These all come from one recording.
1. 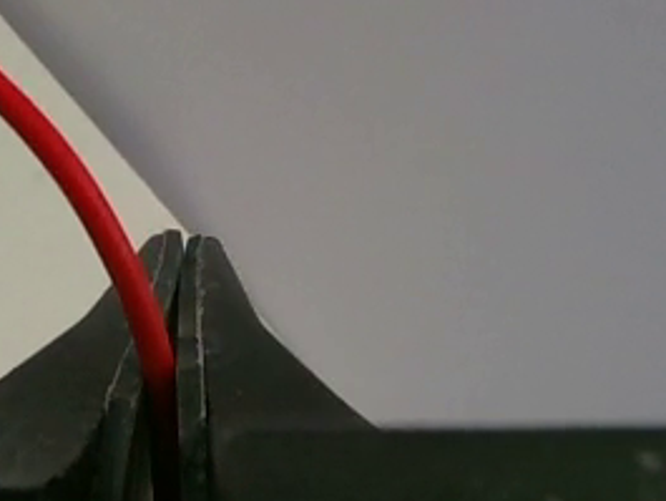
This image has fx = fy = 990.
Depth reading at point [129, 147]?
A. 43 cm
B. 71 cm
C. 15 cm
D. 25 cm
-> B
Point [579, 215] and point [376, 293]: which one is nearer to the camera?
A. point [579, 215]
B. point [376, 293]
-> A
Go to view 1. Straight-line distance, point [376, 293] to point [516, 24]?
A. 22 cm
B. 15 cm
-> A
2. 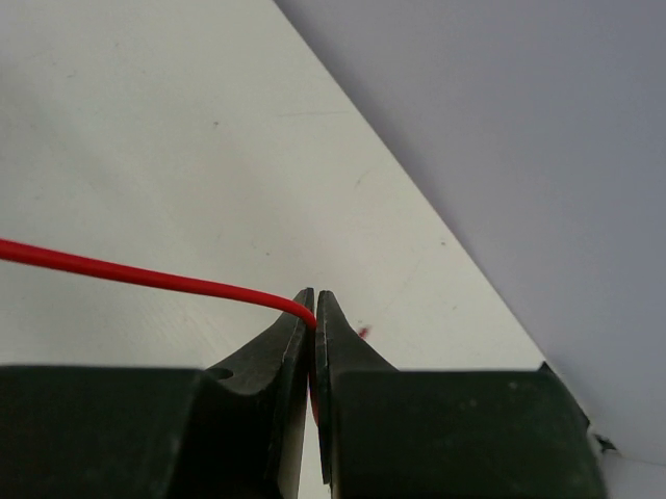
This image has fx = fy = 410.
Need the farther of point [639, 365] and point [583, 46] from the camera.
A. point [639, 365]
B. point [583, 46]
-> A
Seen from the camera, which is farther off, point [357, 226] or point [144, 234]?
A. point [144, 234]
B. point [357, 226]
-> B
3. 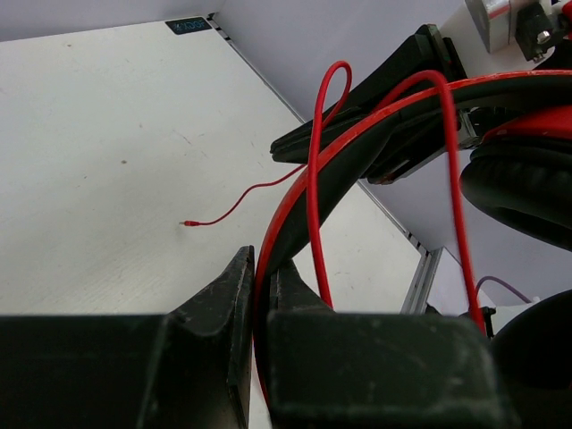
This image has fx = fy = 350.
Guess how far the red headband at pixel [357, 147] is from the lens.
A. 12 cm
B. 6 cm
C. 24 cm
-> A
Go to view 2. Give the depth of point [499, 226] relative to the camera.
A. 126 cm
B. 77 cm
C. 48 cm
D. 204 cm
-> C
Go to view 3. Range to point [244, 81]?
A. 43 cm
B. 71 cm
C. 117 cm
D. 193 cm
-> B
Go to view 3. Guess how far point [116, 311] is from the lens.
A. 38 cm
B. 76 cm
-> A
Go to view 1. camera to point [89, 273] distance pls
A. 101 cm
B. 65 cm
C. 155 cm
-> B
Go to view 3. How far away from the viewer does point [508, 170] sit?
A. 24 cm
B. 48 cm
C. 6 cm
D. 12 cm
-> D
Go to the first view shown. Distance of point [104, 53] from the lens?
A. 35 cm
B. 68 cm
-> B
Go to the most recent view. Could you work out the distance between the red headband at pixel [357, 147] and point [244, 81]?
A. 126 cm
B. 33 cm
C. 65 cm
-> C
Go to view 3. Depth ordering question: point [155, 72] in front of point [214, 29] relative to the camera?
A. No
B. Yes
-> B
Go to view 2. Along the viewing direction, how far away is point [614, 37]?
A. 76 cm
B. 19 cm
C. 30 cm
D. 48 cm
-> C
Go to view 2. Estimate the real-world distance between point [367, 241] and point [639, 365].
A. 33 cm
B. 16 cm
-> A
